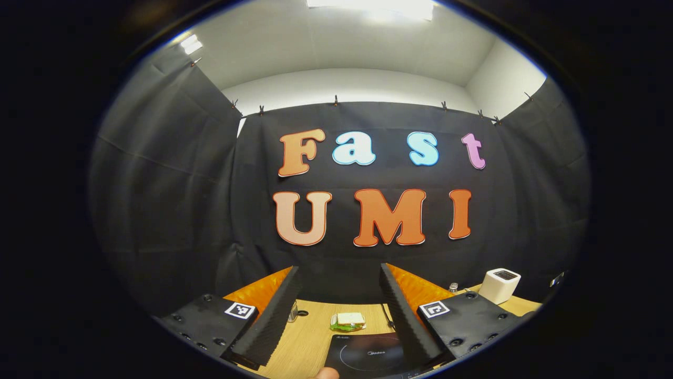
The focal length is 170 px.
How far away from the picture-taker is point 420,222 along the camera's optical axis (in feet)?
2.535

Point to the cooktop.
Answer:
[368, 356]

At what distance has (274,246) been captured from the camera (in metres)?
0.876

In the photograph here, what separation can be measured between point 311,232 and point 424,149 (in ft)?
2.739

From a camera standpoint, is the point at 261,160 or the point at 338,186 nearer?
the point at 338,186

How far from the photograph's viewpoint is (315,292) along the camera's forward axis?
777mm

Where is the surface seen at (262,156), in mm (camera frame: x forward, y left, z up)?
(1042, 500, 271)

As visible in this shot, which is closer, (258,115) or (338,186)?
(338,186)

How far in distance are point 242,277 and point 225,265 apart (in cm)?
18.1

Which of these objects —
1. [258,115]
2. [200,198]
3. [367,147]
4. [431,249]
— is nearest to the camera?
[200,198]

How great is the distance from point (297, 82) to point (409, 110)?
1.591 m

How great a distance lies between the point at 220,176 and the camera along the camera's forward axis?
33.02 inches

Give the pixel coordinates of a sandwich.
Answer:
(348,321)

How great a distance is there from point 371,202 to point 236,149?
3.314ft

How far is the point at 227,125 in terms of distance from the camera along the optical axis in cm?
90.7

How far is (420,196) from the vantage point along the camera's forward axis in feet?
2.615

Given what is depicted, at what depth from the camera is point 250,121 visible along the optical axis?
110.2 cm

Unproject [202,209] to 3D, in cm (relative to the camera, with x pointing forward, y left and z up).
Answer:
(64.7, 67.9, -10.3)

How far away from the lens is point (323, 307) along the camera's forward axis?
2.112ft
